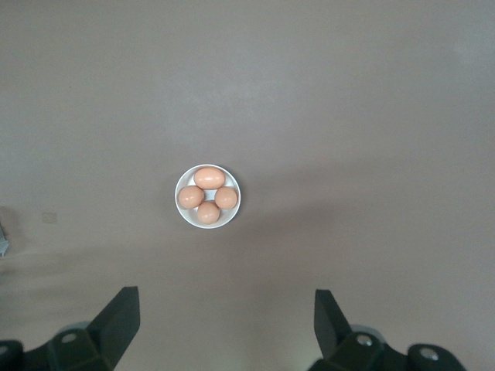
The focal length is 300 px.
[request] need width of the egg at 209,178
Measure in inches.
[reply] roughly 2.2 inches
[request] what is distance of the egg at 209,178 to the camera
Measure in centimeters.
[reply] 54.3 centimeters from the camera.
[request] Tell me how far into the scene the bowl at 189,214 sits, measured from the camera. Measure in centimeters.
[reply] I'd say 55.9 centimeters.
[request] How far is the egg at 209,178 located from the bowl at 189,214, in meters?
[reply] About 0.079 meters, straight-line.
